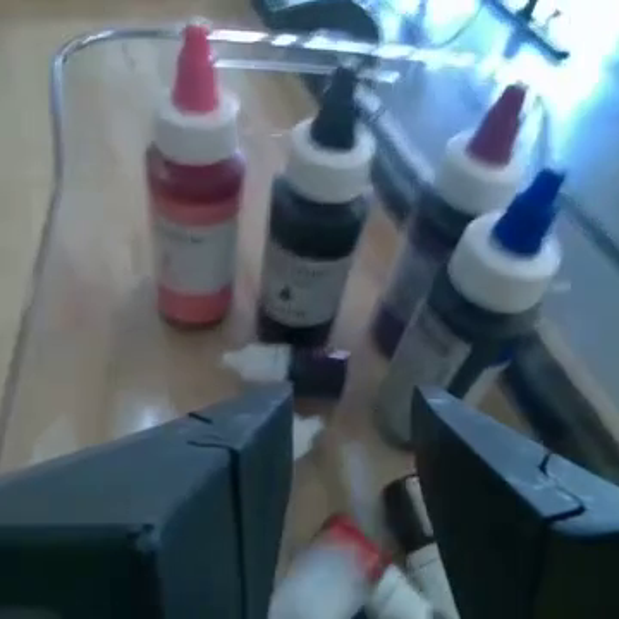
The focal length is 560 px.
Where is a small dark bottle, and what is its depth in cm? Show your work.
Pixel: (320, 188)
Edge pixels: (272, 200), (366, 211)
Span in the image = √((366 - 272)² + (211 - 200)²) = 95 px
Physical span ≈ 3.1 cm
Distance from the camera = focal length × physical span / span in the image = 560 × 3.1 / 95 = 18.3 cm
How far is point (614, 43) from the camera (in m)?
2.776
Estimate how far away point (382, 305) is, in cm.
23.2
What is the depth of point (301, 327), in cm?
21.4
